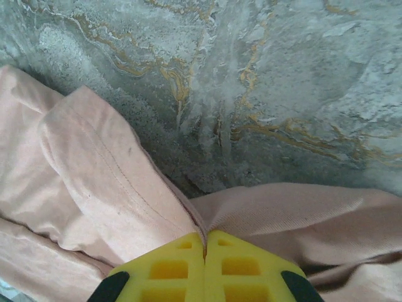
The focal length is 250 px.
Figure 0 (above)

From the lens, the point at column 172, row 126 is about 18.4 centimeters away.
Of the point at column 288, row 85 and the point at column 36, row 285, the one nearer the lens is the point at column 288, row 85.
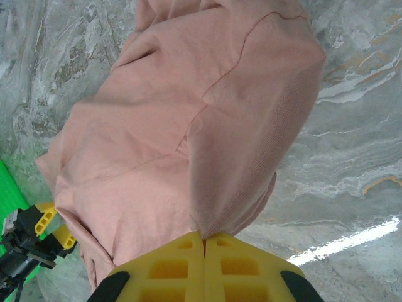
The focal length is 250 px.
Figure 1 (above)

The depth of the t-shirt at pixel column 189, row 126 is 25.9 centimeters.
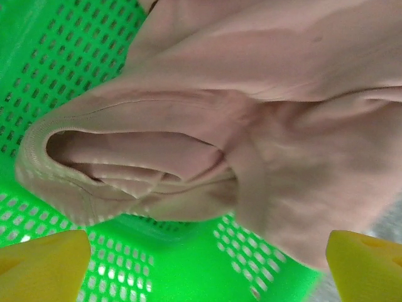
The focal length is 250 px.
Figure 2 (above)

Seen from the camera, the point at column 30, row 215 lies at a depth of 16.4 centimeters.
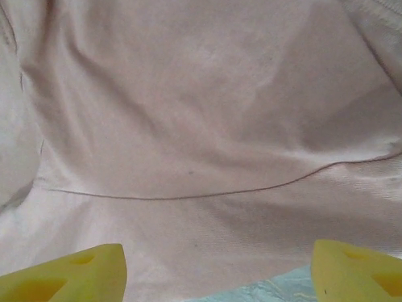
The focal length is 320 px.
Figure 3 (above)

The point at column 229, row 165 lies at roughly 16.8 centimeters from the camera.
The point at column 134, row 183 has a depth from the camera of 20.2 centimeters.
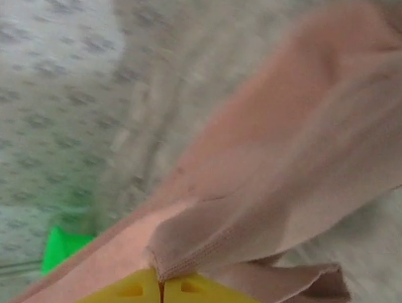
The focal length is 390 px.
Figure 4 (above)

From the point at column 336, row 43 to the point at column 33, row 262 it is 99.3 centimeters.
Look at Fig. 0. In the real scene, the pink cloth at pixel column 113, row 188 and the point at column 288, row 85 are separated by 11.9 centimeters, point to point.
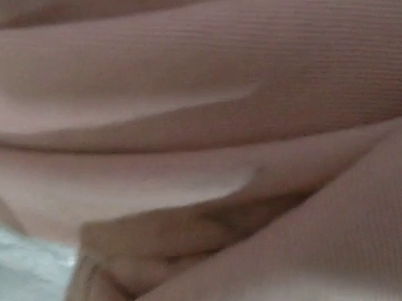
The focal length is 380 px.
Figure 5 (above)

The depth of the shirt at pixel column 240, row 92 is 9.5 centimeters.
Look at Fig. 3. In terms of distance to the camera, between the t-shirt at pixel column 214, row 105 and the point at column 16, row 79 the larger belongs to the point at column 16, row 79.
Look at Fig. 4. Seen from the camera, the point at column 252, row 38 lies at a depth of 44.4 centimeters.
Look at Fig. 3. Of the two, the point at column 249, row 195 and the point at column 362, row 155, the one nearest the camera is the point at column 362, row 155.
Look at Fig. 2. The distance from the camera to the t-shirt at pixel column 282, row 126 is 15.5 centimeters.
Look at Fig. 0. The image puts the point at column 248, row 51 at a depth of 14.6 centimeters.
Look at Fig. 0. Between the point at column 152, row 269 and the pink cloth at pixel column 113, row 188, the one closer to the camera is the point at column 152, row 269.
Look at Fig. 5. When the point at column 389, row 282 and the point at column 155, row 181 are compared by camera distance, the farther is the point at column 155, row 181.
